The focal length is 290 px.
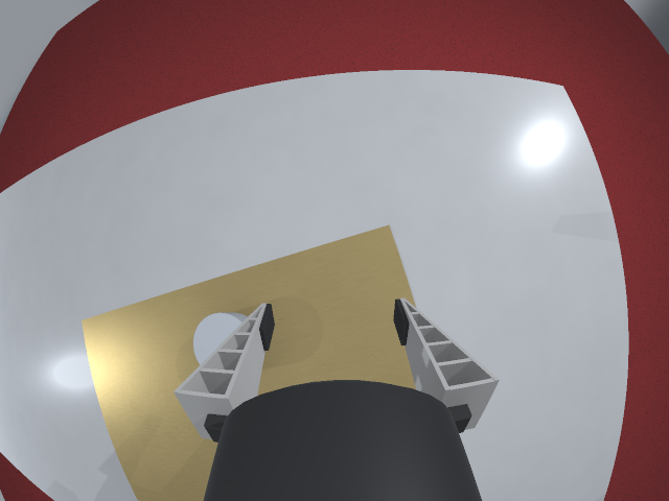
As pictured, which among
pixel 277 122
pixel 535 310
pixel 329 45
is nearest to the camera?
pixel 535 310

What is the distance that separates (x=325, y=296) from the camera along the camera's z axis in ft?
0.843

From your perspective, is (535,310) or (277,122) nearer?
(535,310)

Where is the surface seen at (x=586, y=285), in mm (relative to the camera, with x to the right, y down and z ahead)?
(277, 38, 233)

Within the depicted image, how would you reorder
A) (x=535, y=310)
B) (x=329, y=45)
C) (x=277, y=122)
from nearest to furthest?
1. (x=535, y=310)
2. (x=277, y=122)
3. (x=329, y=45)

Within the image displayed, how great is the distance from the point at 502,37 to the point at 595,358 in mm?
1957

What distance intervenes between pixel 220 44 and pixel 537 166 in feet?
6.287

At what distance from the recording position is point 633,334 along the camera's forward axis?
2.849 ft

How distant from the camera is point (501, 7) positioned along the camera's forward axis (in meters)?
1.335

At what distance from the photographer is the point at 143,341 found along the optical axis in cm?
26.3

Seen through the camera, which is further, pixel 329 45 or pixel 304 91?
pixel 329 45

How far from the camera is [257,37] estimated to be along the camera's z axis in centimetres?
138.8

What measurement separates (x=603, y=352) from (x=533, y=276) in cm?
14.3

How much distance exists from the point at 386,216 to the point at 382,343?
0.382 ft

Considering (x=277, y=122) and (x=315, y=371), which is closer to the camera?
(x=315, y=371)

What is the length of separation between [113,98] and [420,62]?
2.026m

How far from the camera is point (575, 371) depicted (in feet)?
0.711

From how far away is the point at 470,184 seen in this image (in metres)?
0.267

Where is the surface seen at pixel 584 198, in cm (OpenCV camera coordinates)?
(29.7, -6.1, 25.1)

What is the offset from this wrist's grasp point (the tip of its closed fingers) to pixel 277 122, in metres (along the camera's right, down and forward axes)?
(-0.063, -0.174, 0.157)

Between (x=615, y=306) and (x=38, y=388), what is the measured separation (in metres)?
0.843

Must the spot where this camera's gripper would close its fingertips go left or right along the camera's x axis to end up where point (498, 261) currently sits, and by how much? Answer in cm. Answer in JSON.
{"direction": "right", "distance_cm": 15.8}

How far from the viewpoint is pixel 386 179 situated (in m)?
0.275

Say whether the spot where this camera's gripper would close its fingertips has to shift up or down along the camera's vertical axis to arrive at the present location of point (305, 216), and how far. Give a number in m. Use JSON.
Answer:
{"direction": "up", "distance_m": 0.063}

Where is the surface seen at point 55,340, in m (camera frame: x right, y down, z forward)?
(-0.413, 0.134, 0.275)

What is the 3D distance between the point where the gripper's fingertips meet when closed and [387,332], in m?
0.121

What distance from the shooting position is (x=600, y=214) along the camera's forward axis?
24.6 centimetres
